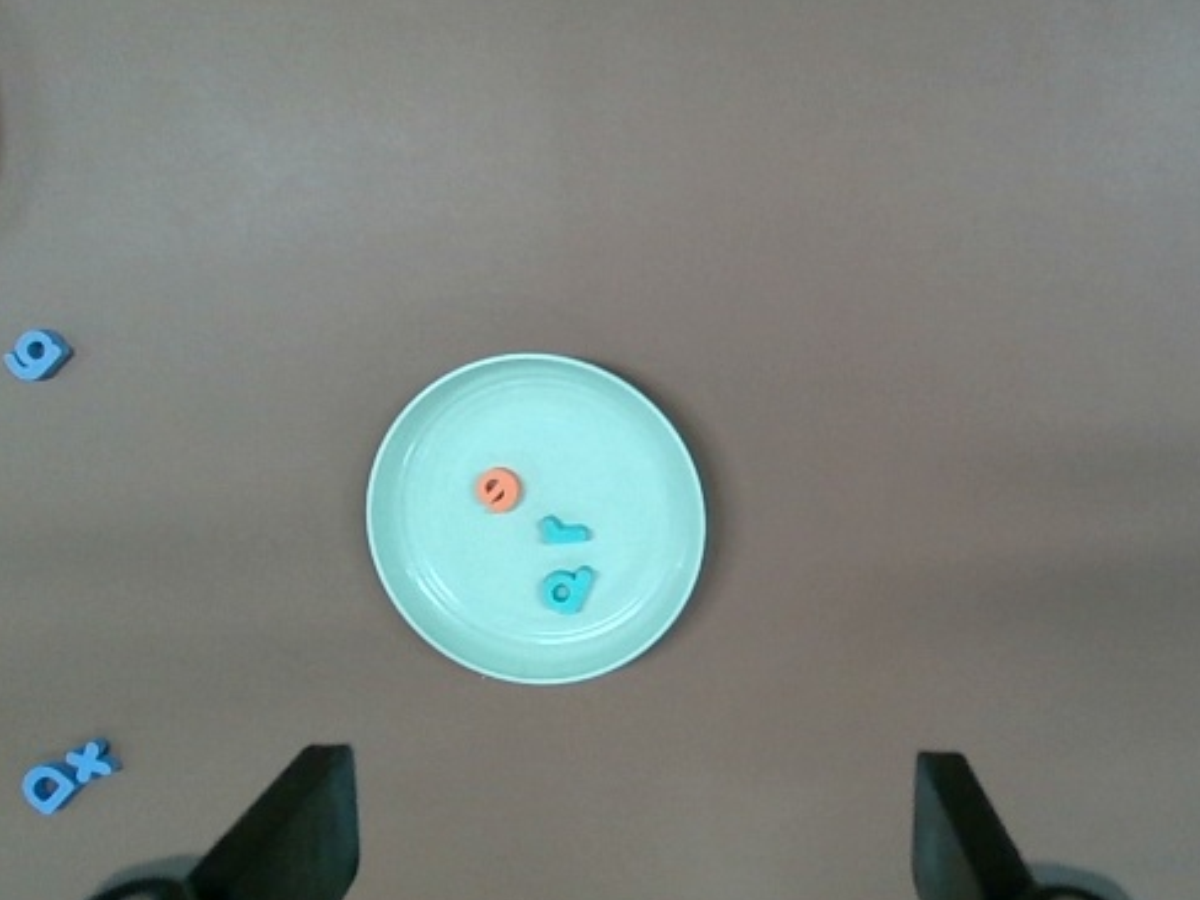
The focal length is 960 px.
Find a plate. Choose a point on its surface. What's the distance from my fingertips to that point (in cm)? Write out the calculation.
Where the fingertips would meet: pixel (644, 773), depth ≈ 16.4 cm
Plate: pixel (544, 584), depth ≈ 57.7 cm
Forward = object depth - fingertip depth = 57.7 - 16.4 = 41.3 cm
Right of the fingertips ≈ -8.7 cm
Down from the fingertips ≈ 3.6 cm
Distance = √(forward² + right² + down²) = √(41.3² + (-8.7)² + 3.6²) = 42.4 cm
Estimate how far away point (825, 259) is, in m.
0.546
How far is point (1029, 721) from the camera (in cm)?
59.0
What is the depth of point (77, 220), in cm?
55.6
